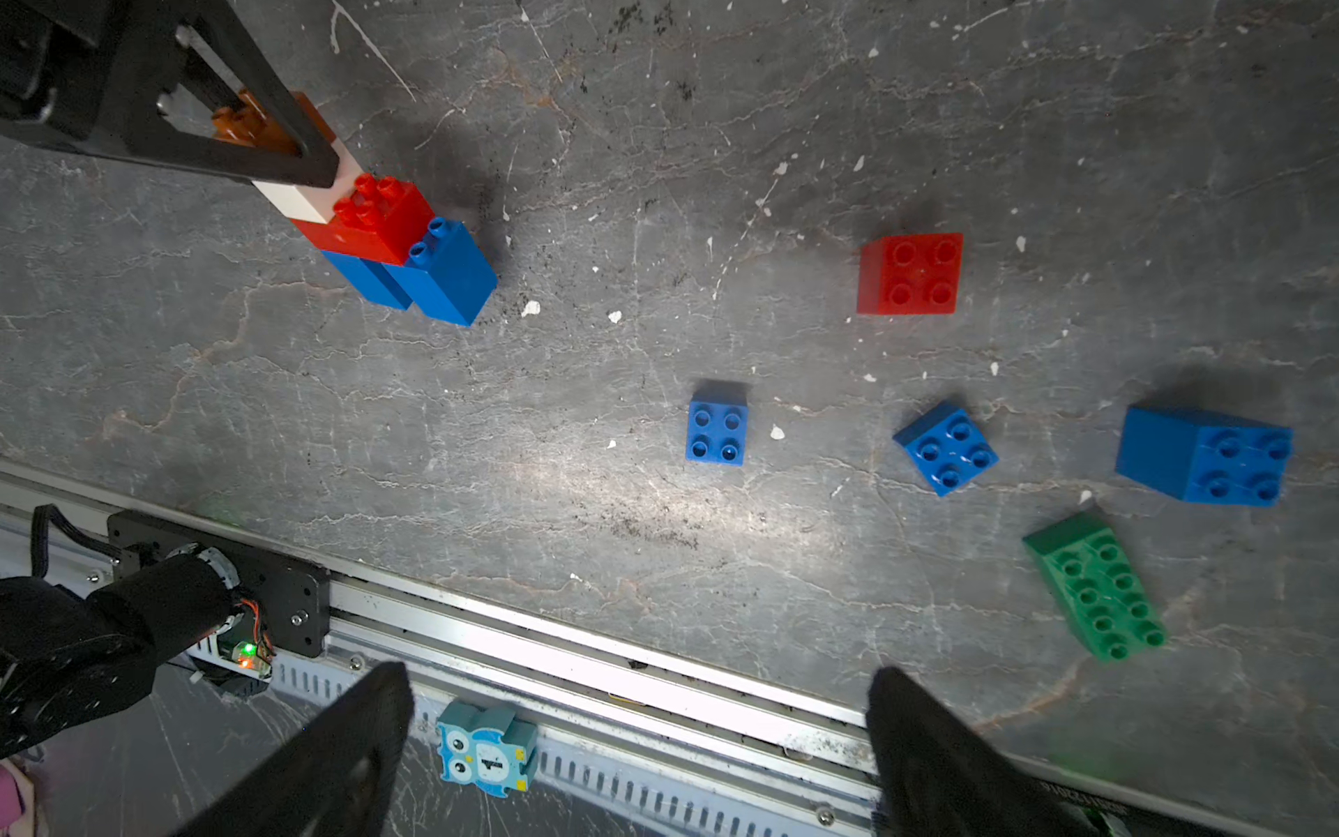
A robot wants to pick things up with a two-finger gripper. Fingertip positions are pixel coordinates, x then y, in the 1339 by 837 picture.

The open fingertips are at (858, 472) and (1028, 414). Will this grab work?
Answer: Yes

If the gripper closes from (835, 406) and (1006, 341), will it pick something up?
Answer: No

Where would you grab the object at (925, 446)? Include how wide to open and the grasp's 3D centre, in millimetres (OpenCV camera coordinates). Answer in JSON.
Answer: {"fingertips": [[893, 476], [987, 412]], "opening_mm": 54, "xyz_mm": [156, 13, 248]}

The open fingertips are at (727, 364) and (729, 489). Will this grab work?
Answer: Yes

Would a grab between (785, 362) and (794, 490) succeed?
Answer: No

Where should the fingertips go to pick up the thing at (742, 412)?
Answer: [[672, 423], [765, 432]]

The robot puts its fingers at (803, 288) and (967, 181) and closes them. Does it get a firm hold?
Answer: No

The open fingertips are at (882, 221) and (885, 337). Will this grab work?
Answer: Yes

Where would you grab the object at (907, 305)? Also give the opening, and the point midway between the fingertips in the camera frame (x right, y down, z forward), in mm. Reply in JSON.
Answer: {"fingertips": [[902, 352], [905, 202]], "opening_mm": 66, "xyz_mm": [127, -64, 229]}

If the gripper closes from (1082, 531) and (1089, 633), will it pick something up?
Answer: No

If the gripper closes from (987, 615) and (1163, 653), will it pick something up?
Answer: No

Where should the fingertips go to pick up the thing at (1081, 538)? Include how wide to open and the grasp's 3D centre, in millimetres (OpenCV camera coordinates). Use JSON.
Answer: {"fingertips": [[1032, 606], [1142, 559]], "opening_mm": 55, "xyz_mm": [234, 81, 248]}

